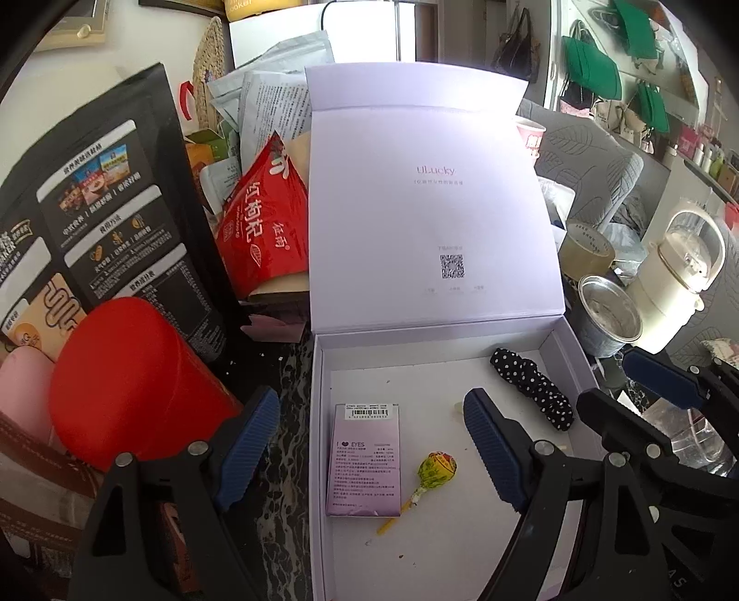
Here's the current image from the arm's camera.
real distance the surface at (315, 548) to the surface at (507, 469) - 124 mm
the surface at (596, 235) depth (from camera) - 326 mm
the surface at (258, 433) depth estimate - 91 mm
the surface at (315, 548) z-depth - 118 mm
